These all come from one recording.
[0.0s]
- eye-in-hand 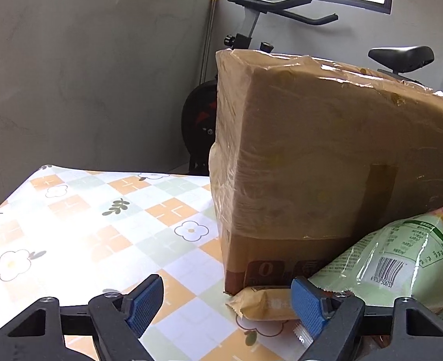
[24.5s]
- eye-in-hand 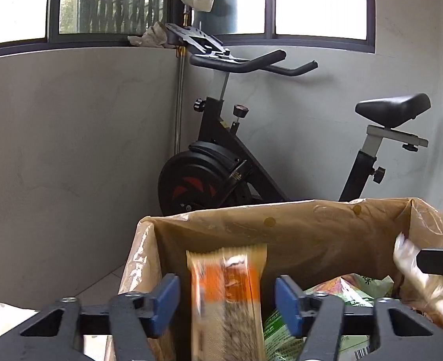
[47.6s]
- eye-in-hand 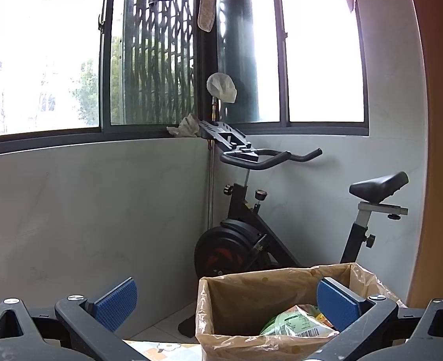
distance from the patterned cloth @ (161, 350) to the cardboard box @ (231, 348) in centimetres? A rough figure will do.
roughly 34 centimetres
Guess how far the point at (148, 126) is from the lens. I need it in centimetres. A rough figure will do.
roughly 136 centimetres
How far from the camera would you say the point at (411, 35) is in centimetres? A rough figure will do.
roughly 92 centimetres
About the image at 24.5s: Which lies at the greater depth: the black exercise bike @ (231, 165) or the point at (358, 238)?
the black exercise bike @ (231, 165)
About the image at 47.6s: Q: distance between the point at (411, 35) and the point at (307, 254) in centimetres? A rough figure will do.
roughly 114 centimetres
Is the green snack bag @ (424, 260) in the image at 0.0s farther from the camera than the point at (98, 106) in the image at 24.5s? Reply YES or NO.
NO
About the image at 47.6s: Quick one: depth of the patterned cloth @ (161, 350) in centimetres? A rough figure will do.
roughly 51 centimetres
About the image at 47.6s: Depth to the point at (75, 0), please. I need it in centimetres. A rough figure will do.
roughly 110 centimetres
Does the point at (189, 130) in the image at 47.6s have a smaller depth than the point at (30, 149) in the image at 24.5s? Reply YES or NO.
NO
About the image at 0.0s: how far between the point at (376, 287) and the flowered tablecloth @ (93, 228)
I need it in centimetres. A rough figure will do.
roughly 31 centimetres
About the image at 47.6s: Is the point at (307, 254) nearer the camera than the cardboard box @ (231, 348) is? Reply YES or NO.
NO
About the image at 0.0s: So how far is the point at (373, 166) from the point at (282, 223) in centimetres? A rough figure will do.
roughly 8 centimetres
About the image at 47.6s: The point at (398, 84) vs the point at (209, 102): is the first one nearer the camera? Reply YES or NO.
YES
